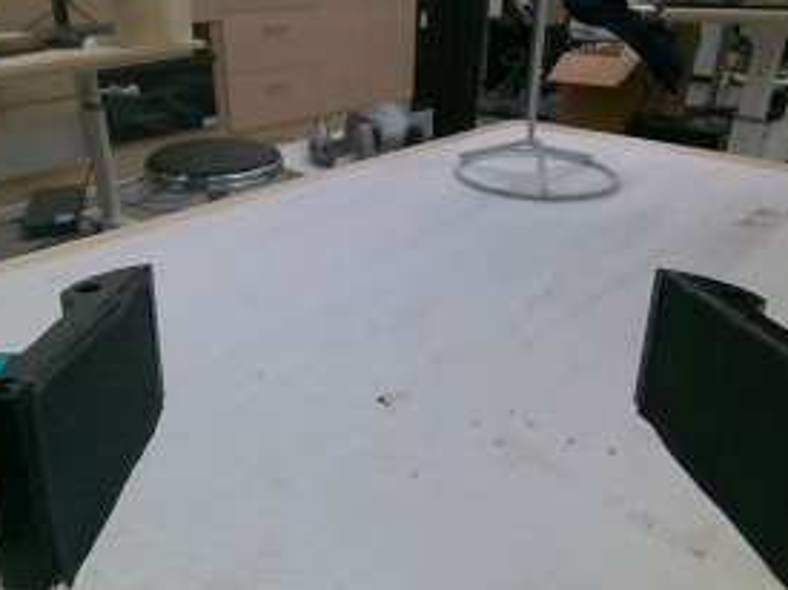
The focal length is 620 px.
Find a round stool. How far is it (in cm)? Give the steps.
Pixel: (213, 164)
Edge pixels: (147, 167), (282, 167)
Span in pixels = 282 - 147 = 135 px
Physical span ≈ 30.0 cm
Depth = focal length × physical span / span in pixels = 620 × 30.0 / 135 = 137.8 cm
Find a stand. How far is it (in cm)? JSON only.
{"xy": [537, 190], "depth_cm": 50.4}
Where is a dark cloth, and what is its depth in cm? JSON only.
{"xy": [657, 38], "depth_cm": 41.8}
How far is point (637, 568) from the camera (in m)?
0.185
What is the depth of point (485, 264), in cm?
37.9
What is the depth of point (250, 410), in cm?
25.6
